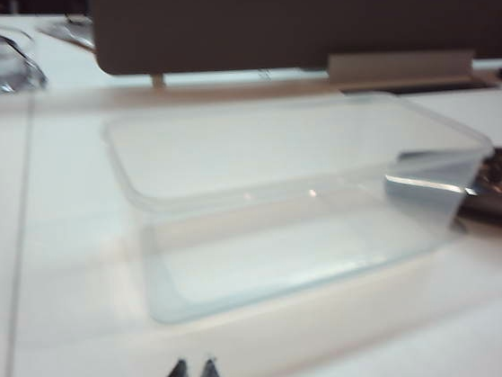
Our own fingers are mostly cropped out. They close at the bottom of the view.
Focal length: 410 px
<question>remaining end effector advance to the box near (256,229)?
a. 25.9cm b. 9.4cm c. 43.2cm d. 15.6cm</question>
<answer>a</answer>
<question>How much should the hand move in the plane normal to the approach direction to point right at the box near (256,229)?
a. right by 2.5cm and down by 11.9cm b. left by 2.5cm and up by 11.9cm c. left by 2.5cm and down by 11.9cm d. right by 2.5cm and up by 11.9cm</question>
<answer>a</answer>
